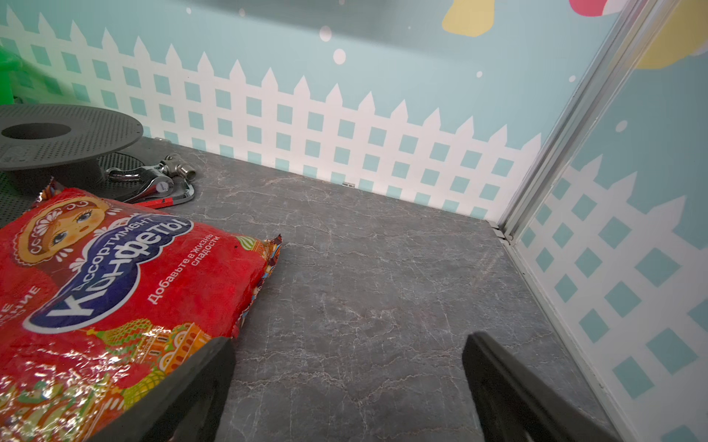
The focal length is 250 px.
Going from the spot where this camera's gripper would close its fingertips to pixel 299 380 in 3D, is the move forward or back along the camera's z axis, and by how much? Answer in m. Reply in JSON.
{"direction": "forward", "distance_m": 0.103}

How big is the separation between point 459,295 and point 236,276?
0.256m

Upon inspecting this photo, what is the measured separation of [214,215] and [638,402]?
0.501 meters

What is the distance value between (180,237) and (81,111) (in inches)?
12.42

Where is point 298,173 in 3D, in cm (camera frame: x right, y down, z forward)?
(-10.5, -8.2, 52.1)

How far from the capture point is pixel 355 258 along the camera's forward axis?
32.3 centimetres

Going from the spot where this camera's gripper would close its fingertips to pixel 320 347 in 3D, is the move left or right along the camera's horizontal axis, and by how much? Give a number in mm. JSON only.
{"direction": "left", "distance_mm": 26}

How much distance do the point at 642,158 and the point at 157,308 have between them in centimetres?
49.4

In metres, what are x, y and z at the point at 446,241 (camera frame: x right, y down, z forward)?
(0.157, 0.039, 0.396)

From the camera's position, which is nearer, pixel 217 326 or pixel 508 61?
pixel 217 326

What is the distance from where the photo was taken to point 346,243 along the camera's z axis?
34.4cm

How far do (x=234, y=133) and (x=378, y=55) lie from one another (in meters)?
0.306

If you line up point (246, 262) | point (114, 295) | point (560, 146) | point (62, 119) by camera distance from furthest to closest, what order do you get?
point (560, 146)
point (62, 119)
point (246, 262)
point (114, 295)

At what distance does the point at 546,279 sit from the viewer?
0.372 m

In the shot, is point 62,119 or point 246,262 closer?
point 246,262

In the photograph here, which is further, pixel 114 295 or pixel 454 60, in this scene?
pixel 454 60

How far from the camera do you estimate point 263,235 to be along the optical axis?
1.070 ft

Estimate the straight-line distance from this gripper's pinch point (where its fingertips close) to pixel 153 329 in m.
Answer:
0.144

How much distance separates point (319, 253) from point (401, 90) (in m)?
0.296

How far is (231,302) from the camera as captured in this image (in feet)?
0.663

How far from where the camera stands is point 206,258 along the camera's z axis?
0.706 feet

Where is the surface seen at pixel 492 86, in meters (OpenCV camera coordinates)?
(0.234, -0.196, 0.403)

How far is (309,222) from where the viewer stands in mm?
366

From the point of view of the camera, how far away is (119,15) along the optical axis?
0.424 m

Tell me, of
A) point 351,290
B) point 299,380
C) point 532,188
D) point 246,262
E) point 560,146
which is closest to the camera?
point 299,380

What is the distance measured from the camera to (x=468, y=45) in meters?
0.383

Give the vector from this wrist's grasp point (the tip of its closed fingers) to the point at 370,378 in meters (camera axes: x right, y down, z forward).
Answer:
(0.017, 0.078, 0.113)
